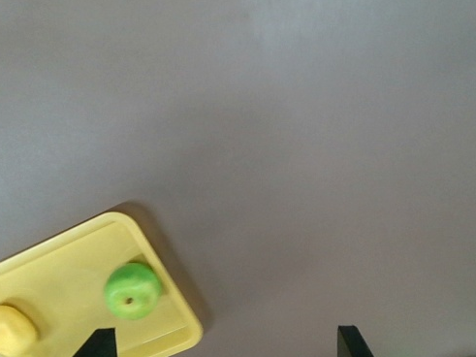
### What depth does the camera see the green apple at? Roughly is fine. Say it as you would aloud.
twenty-one inches

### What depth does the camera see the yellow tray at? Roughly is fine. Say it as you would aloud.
twenty-four inches

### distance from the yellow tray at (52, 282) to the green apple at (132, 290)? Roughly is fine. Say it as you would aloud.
seven inches

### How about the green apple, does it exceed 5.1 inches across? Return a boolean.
false

